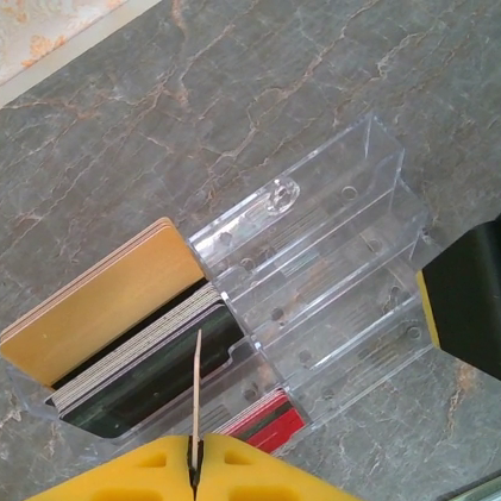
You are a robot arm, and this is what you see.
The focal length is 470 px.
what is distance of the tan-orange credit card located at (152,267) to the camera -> About 19.1 cm.
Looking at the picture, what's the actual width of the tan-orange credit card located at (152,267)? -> About 3.0 cm.
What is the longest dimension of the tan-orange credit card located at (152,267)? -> About 8.6 cm.
